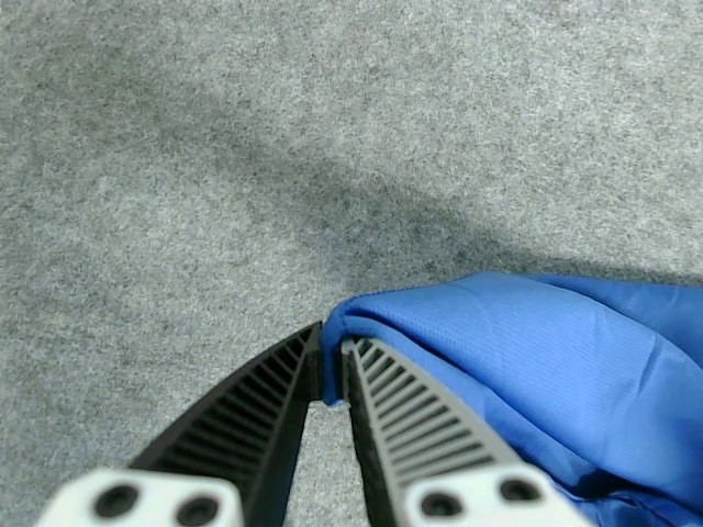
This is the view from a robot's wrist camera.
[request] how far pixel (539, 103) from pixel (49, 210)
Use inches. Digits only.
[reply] 9.8
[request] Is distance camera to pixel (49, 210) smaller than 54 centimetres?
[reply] Yes.
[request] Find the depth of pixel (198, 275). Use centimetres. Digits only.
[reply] 24.3
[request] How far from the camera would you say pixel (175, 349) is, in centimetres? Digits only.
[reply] 24.2
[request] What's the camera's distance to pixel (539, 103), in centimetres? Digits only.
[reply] 25.9
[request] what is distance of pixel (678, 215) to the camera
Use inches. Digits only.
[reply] 10.0
